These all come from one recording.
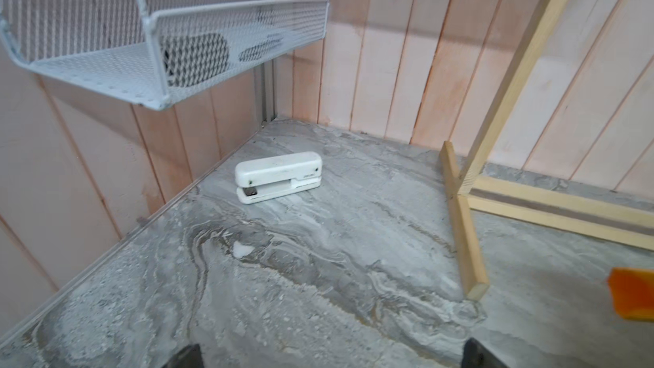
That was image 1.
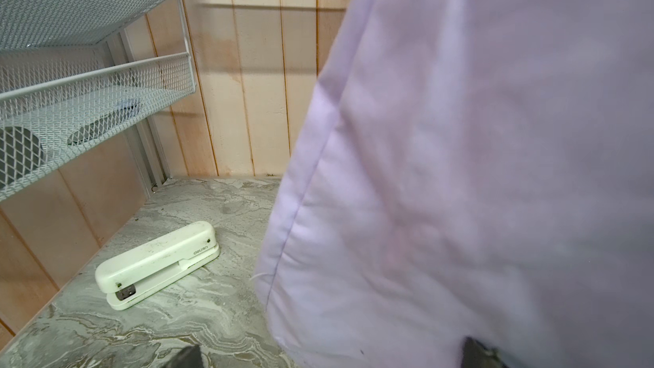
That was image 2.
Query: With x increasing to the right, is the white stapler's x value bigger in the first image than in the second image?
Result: yes
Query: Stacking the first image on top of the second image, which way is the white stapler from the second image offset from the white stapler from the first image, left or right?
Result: left
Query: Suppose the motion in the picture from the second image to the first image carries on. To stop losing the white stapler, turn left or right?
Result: right
